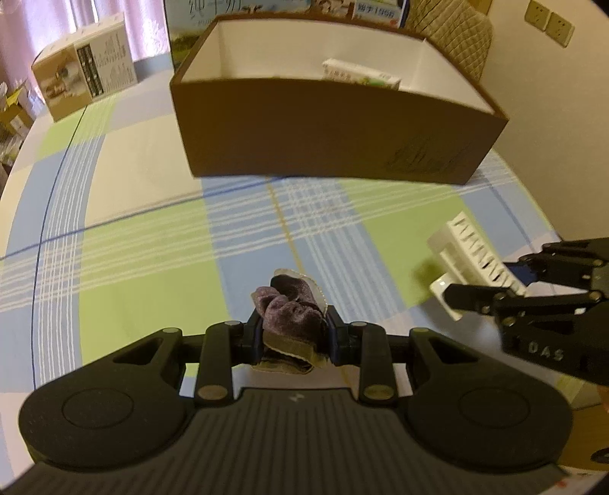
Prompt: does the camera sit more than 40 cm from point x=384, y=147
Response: No.

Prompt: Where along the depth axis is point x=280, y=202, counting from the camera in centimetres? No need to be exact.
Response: 29 cm.

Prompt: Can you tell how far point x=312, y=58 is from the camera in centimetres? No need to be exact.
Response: 40 cm.

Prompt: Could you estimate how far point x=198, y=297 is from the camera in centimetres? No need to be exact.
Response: 23 cm.

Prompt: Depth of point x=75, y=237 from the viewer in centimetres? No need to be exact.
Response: 25 cm.

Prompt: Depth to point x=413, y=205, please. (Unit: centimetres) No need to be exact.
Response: 30 cm.

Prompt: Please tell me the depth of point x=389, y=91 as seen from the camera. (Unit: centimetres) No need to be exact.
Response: 21 cm.

